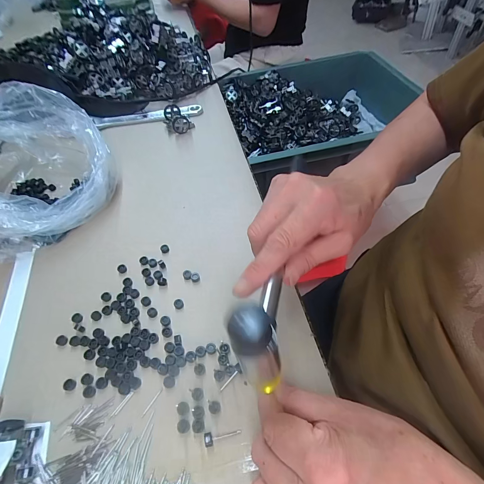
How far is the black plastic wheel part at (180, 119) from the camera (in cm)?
45.6
